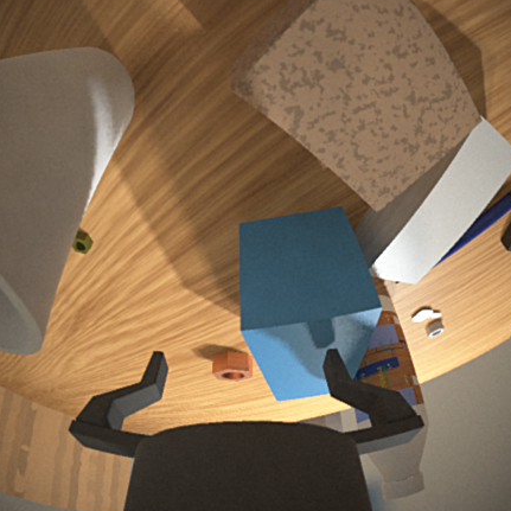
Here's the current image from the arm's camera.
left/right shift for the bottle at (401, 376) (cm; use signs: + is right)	11
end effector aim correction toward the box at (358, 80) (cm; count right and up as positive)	(3, 11)
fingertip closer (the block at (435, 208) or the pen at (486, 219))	block
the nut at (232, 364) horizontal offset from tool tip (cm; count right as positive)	-1
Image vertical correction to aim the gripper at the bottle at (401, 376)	down
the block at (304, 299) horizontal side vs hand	right
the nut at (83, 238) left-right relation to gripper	left
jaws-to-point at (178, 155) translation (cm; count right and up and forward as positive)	(-3, 8, 4)
